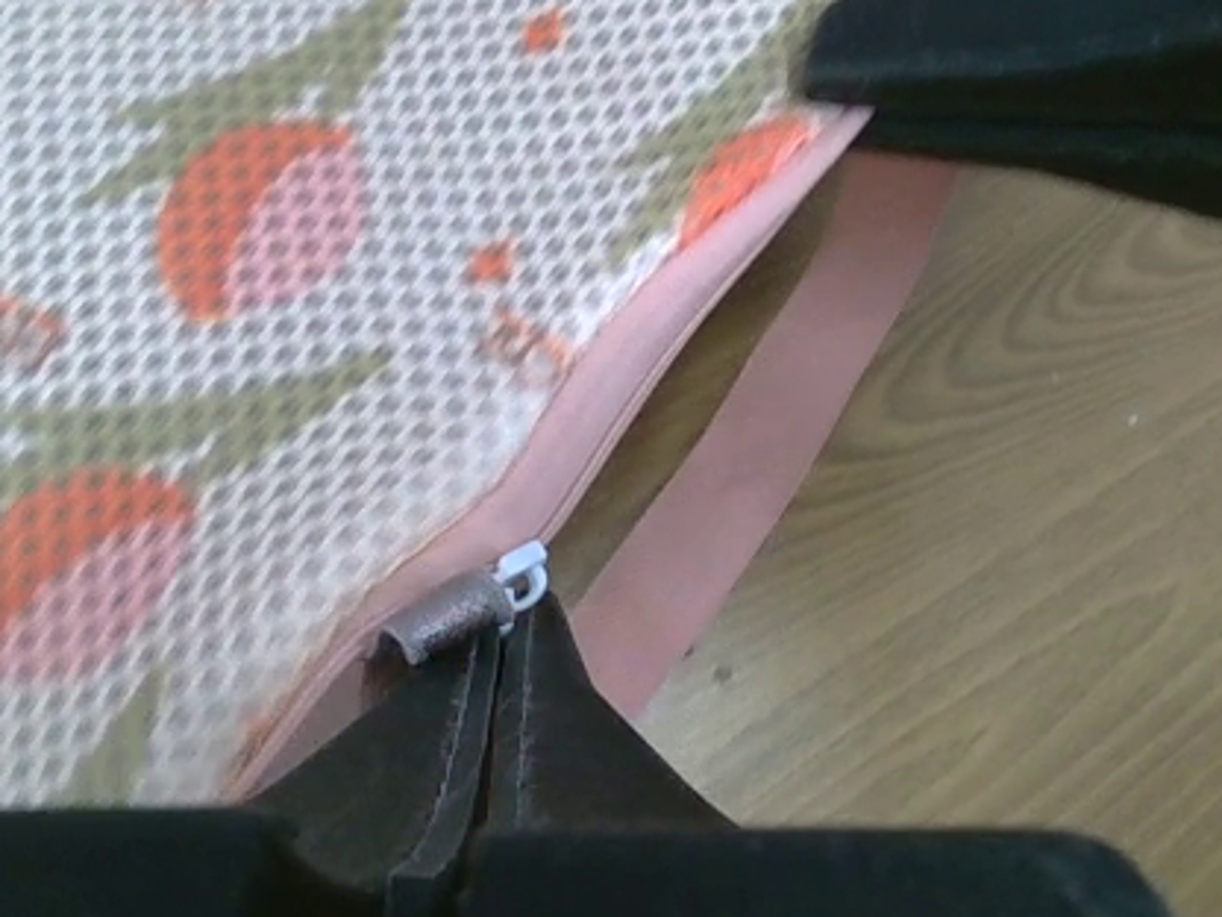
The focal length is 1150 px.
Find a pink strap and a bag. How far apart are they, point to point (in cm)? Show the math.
Pink strap: at (665, 580), depth: about 23.9 cm
Bag: at (183, 189), depth: about 15.1 cm
Difference across the image: about 9.3 cm
Depth difference = 23.9 - 15.1 = 8.8 cm
Total distance = sqrt(difference across the image^2 + depth difference^2) = sqrt(9.3^2 + 8.8^2) = 12.8 cm
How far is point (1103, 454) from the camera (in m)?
0.282
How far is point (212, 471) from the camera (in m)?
0.135
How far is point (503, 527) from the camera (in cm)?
13.3
